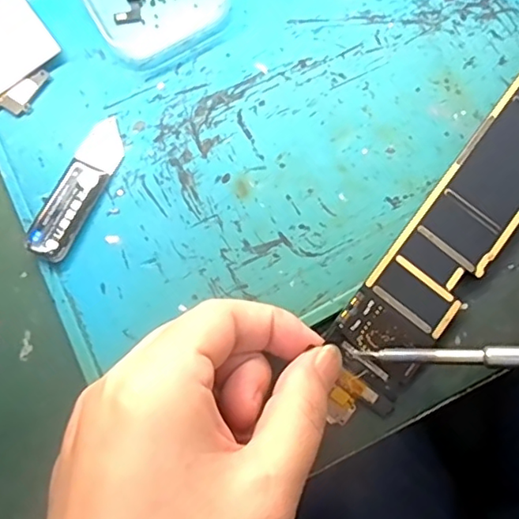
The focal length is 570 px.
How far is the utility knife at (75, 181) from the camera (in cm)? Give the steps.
Edge pixels: (116, 120), (36, 256)
Real size parallel to the image plane ≈ 6.8 cm
Size in the image = √((116 - 36)² + (256 - 120)²) = 158 px
Distance from the camera = focal length · real size / size in the image = 570 · 6.8 / 158 = 24.5 cm
